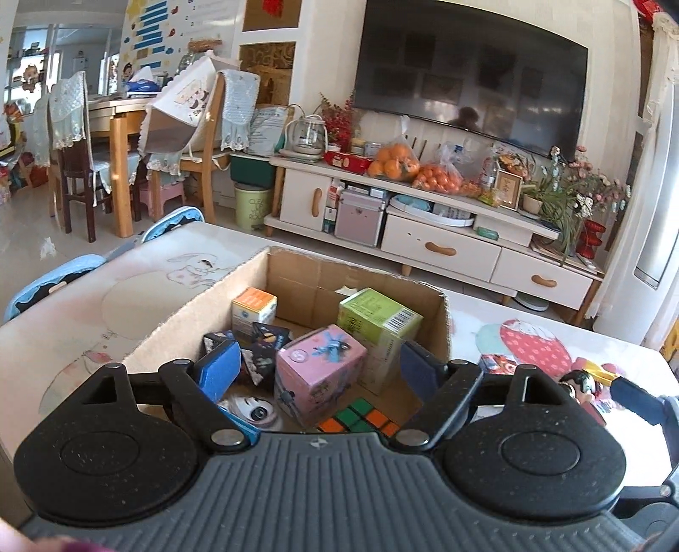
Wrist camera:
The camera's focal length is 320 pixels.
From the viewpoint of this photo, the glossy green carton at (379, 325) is twenty-seven centimetres away.
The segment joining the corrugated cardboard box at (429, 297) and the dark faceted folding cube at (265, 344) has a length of seventeen centimetres.
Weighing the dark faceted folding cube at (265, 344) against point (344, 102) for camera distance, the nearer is the dark faceted folding cube at (265, 344).
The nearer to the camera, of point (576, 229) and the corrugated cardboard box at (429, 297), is the corrugated cardboard box at (429, 297).
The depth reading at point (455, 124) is one hundred twenty-six centimetres.
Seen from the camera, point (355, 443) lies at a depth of six centimetres.
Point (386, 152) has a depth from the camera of one hundred thirty-two centimetres.
